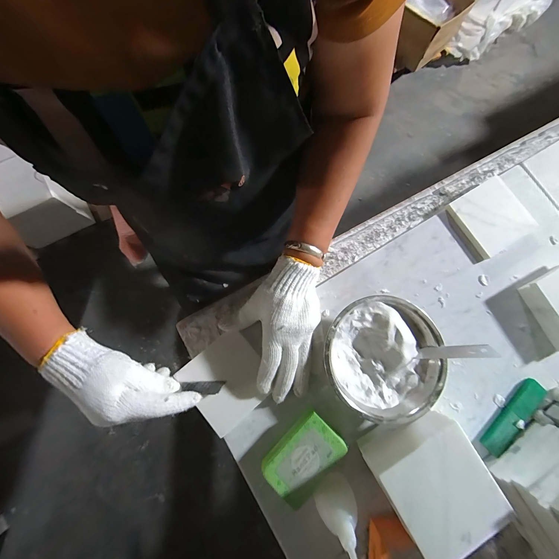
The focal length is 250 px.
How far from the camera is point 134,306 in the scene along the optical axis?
1.104m

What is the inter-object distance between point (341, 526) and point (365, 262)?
31.2 cm

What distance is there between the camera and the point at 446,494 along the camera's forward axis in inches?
9.81

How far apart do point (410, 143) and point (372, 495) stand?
152.5 cm

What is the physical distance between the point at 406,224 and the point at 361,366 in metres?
0.234

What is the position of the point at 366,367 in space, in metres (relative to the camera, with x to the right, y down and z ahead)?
(0.116, 0.117, 0.338)

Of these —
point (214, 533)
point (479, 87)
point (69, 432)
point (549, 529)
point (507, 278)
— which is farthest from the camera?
point (479, 87)

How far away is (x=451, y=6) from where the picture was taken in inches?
44.06

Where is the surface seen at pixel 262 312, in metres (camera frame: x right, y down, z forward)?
(-0.022, 0.041, 0.320)

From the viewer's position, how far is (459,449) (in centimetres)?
25.8

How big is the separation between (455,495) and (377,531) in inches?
4.63

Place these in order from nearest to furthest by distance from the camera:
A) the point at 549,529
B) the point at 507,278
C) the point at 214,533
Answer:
the point at 549,529 → the point at 507,278 → the point at 214,533

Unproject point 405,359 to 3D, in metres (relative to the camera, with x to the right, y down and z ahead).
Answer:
(0.163, 0.104, 0.327)

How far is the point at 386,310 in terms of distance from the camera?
0.333 meters

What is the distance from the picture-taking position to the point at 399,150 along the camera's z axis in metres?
1.344

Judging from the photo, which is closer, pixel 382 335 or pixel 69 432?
pixel 382 335

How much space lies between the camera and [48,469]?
1.059 meters

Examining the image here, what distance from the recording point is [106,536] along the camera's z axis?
3.284ft

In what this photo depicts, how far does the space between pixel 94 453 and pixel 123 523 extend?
29.0cm

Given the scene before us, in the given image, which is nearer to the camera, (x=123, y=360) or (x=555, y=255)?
(x=123, y=360)

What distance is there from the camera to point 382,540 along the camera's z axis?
0.295 m

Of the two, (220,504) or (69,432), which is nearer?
(220,504)

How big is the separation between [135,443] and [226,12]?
1.379 meters
